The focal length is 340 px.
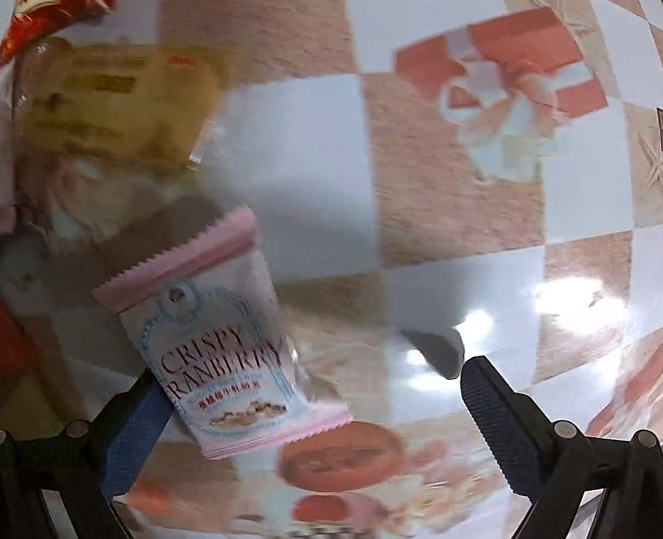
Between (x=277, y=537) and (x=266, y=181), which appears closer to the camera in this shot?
(x=266, y=181)

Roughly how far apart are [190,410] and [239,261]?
45 millimetres

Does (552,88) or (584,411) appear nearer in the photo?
(552,88)

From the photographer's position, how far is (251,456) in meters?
0.097

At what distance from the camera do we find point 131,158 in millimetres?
69

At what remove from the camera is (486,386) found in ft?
0.259

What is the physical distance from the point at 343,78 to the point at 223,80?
0.028 metres

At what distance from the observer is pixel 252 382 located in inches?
3.16

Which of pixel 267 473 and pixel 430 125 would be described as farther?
pixel 267 473

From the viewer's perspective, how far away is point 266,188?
75 millimetres

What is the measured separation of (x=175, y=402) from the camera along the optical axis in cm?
7.9

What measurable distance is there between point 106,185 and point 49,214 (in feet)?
0.077

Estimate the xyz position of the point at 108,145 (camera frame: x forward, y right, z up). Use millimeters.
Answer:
(66, -56, 31)

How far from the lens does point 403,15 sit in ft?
0.214

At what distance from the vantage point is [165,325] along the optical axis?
0.240 feet

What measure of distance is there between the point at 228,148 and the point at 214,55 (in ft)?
0.080

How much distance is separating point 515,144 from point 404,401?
8.0 cm

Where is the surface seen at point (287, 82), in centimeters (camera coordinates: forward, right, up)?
(6.8, -1.0, 4.3)

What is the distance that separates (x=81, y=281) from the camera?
76 millimetres

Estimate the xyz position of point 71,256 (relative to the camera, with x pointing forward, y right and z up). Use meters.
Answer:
(0.074, -0.073, 0.003)

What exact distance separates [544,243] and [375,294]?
5.4cm
